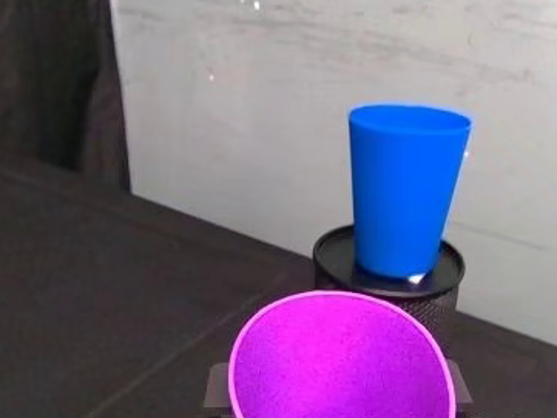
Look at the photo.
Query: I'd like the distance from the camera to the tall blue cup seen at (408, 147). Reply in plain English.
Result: Depth: 0.290 m.
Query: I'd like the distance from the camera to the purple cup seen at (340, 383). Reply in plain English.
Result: Depth: 0.170 m.
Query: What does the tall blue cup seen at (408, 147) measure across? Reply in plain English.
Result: I'd put it at 0.052 m.
